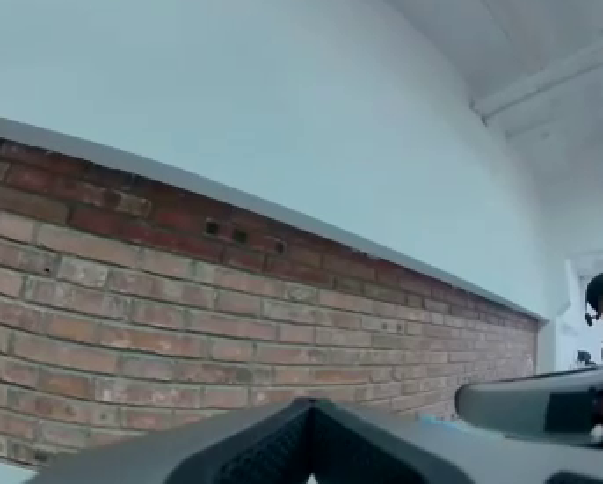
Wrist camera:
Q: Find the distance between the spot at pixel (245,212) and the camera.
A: 71.1 cm
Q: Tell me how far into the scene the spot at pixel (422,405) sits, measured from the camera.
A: 92.6 cm
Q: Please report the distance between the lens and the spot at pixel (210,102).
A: 56.6 cm
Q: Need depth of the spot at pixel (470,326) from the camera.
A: 124.7 cm
